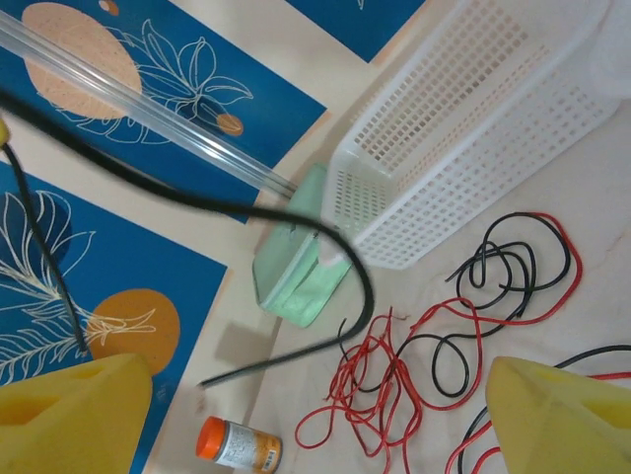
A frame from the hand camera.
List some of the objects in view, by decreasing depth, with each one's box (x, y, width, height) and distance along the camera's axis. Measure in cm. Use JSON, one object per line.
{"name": "clear plastic tube", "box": [0, 11, 296, 187], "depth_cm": 72.9}
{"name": "mint green container", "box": [252, 165, 98, 162], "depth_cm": 59.9}
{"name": "orange-capped bottle", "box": [196, 417, 86, 57], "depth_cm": 50.6}
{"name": "white plastic basket", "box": [322, 0, 297, 269], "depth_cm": 48.2}
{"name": "red wire", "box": [295, 212, 288, 262], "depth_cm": 39.0}
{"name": "black wire", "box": [395, 212, 176, 186], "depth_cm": 38.6}
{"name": "black wire", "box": [457, 345, 174, 129], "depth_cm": 24.6}

